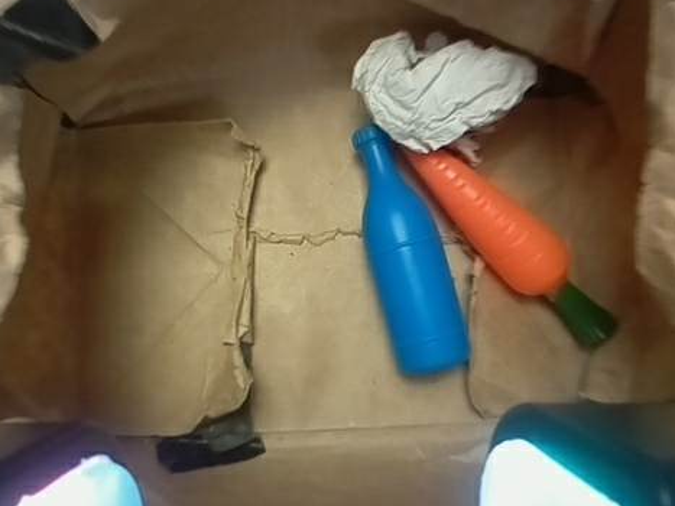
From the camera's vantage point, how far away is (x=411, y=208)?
20.7 cm

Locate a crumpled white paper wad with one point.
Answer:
(444, 81)

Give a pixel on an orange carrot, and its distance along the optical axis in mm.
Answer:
(495,227), 209 mm

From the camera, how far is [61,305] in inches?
8.46

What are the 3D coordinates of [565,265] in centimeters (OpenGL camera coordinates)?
(9.6, -0.5, -20.7)

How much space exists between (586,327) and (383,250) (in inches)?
3.74

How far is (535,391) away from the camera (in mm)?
219

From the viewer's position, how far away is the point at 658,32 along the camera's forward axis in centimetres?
12.9

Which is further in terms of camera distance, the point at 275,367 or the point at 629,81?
the point at 275,367

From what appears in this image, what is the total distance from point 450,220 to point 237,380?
0.404 ft

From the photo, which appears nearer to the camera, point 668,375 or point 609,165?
point 668,375

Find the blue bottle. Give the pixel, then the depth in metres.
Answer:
(411,279), 0.203 metres

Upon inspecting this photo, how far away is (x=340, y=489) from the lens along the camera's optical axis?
19.0 cm

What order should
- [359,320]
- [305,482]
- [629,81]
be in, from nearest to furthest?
[629,81] → [305,482] → [359,320]

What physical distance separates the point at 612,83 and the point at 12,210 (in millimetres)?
199

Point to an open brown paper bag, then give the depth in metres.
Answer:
(138, 305), 0.221 metres

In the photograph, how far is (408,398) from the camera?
8.72 inches

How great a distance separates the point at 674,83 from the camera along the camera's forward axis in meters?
0.130

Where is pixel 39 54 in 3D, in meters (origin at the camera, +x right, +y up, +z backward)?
(-0.087, 0.059, -0.131)

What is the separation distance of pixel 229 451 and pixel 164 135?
0.154 m

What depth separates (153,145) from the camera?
22.9 centimetres
